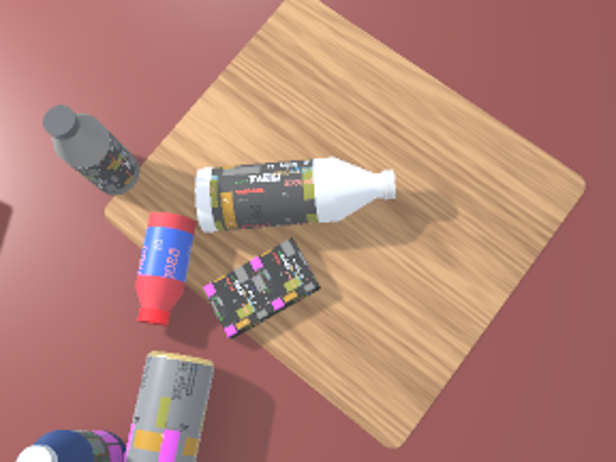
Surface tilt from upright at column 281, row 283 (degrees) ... 90
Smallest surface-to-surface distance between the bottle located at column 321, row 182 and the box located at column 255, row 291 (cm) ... 1.2
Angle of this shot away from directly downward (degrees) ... 15
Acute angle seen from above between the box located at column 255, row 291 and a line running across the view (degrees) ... 29
